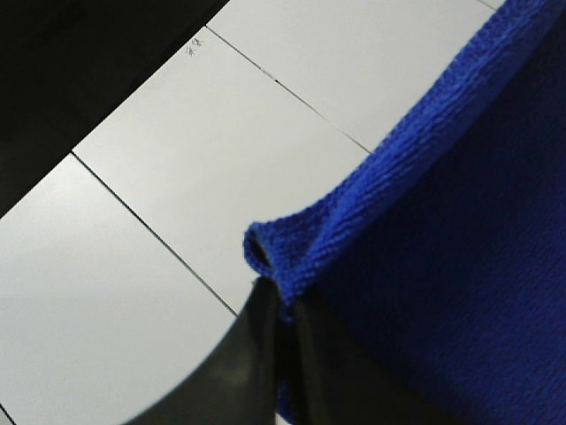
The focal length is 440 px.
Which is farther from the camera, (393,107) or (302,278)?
(393,107)

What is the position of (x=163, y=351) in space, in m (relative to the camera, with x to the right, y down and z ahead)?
(-0.200, 0.267, 0.742)

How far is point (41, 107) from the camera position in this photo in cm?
240.1

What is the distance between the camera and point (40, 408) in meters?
0.736

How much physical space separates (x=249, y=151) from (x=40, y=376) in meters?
0.535

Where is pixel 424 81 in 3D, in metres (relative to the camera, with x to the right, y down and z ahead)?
(0.271, -0.211, 0.836)

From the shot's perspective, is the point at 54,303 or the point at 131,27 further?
the point at 131,27

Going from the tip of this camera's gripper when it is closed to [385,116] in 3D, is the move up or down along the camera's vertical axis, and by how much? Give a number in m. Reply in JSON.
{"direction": "up", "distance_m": 0.177}

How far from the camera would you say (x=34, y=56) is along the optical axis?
248.7 cm

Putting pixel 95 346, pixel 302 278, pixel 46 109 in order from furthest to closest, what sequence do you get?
pixel 46 109, pixel 95 346, pixel 302 278

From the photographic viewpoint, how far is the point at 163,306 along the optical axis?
0.765 meters

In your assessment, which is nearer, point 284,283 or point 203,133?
point 284,283

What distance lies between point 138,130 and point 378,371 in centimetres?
87.8

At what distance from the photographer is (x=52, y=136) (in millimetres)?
2349

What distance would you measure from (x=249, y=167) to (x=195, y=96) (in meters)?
0.199

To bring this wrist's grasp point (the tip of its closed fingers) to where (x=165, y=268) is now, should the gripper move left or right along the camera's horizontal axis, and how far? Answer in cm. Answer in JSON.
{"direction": "left", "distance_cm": 20.7}

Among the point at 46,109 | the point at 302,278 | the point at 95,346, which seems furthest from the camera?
the point at 46,109

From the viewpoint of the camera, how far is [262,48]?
0.907 meters

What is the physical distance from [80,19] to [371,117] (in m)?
2.327

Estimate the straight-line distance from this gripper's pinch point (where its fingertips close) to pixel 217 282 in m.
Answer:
0.667

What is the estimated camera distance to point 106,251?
2.646ft

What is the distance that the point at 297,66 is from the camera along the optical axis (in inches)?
34.87

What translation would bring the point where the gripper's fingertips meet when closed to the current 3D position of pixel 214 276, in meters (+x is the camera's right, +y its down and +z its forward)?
(-0.118, 0.116, 0.649)

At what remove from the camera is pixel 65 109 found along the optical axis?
239.1 cm

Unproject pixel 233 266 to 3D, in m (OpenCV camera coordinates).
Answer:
(-0.084, 0.130, 0.771)

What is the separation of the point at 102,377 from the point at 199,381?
0.782 m

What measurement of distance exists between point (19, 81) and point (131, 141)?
6.632ft
